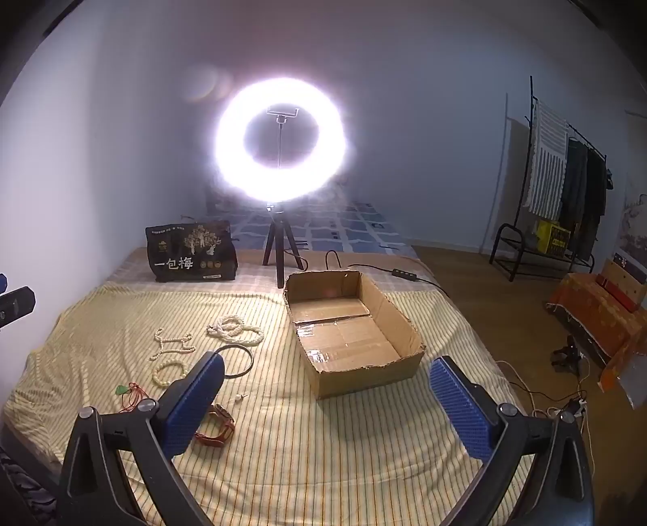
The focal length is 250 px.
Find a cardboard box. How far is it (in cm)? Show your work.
Position in the image: (358, 344)
Edges: (299, 341), (399, 311)
Span in the image = √((399 − 299)² + (341 − 311)²) = 104 px
Real span ≈ 18.0 cm
Distance from the camera = focal length × real span ÷ span in the image = 250 × 18.0 ÷ 104 = 43.3 cm
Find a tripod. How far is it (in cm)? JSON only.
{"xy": [279, 227], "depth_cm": 57.8}
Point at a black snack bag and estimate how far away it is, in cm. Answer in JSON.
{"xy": [182, 251], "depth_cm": 54.5}
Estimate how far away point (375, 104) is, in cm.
145.3
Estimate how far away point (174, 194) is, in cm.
90.1
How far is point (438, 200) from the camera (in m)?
1.814
